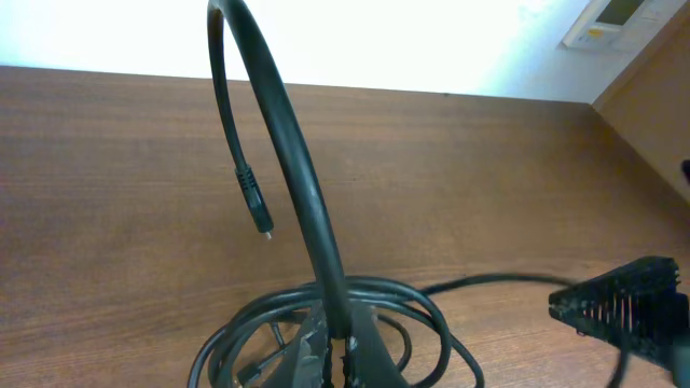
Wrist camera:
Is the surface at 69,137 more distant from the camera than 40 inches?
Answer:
No
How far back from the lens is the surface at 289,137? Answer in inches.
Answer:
2.8 inches
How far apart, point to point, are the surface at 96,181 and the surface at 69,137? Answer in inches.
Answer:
3.5 inches
